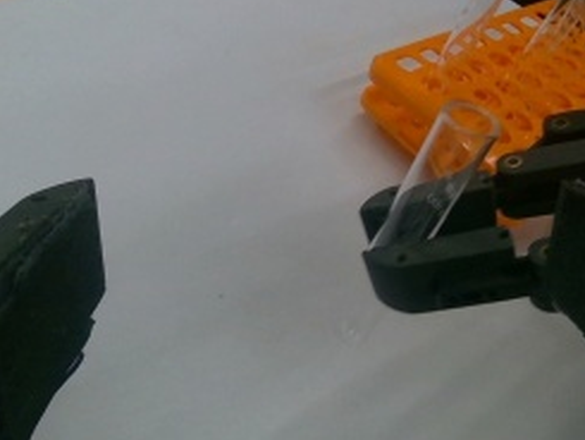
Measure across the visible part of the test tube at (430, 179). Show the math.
Real size ≈ 1.4 cm
Edge pixels: (412, 169), (458, 195)
Apparent size = sqrt((458 - 412)^2 + (195 - 169)^2) = 53 px
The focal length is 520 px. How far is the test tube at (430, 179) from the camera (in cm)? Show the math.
Distance from the camera = focal length * real size / apparent size = 520 * 1.4 / 53 = 13.7 cm
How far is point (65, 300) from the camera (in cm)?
8.3
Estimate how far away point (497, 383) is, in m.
0.24
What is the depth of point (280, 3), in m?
0.43
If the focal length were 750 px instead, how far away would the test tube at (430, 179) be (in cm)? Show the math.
Distance from the camera = focal length * real size / apparent size = 750 * 1.4 / 53 = 19.8 cm
